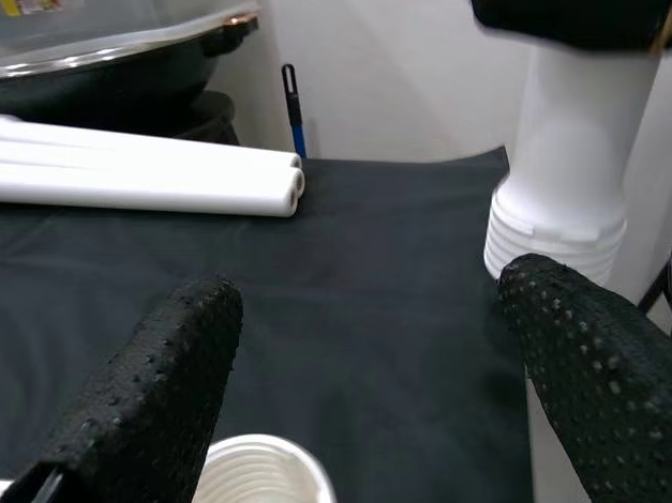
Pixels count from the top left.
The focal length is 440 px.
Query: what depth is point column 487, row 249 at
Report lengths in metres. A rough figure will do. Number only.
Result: 0.24
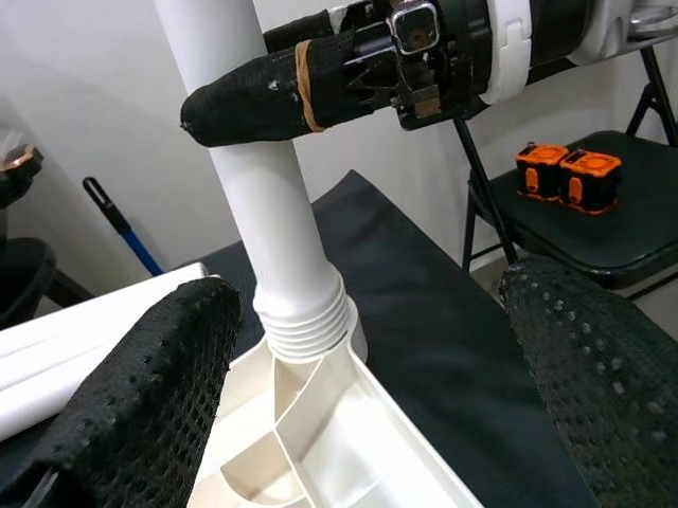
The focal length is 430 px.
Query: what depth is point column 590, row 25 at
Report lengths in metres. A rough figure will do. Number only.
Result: 0.15
